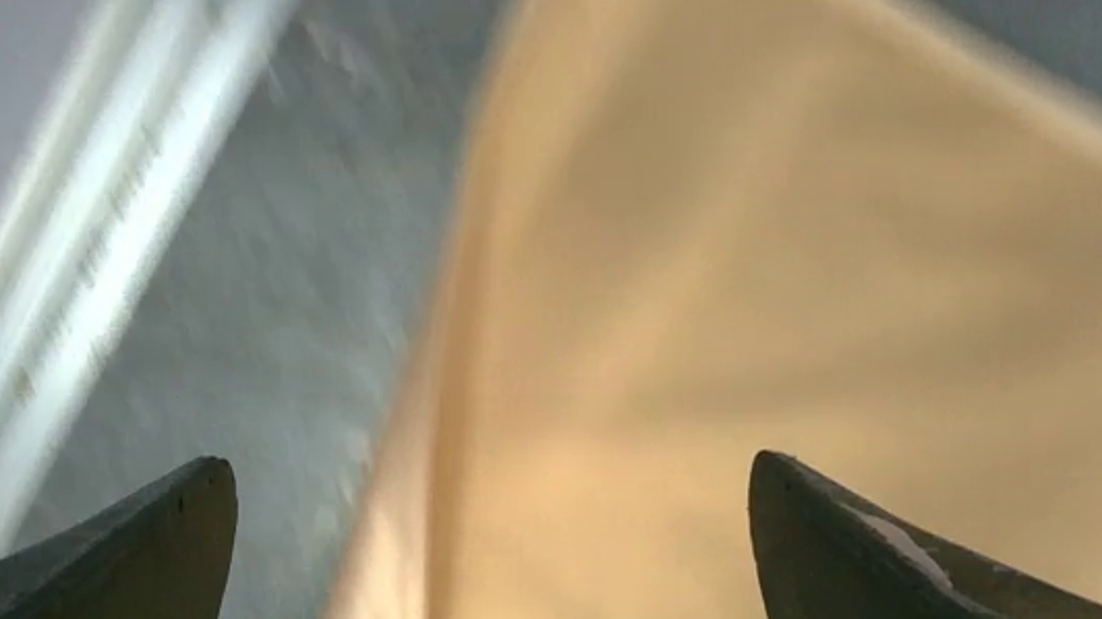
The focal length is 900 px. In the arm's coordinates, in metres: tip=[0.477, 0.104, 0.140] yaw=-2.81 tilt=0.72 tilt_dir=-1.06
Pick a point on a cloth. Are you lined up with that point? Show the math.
Cloth: at (823, 247)
Where the gripper would land if lowered straight down: (553, 354)
Offset right in the image ≈ 0.076 m
Offset up in the image ≈ 0.032 m
Image right, in the arm's axes = (cos(yaw), sin(yaw)) = (cos(-2.81), sin(-2.81)) = (-0.946, -0.326)
Image up, in the arm's axes = (-sin(yaw), cos(yaw)) = (0.326, -0.946)
Move = offset right * image right + offset up * image up = 0.076 * (-0.946, -0.326) + 0.032 * (0.326, -0.946) = (-0.061, -0.055) m
Target = tip + move = (0.477, 0.104) + (-0.061, -0.055) = (0.416, 0.049) m
Length of the move = sqrt((-0.061)^2 + (-0.055)^2) = 0.082 m
Lined up (within 0.02 m)? 0.082 >= 0.02, so no
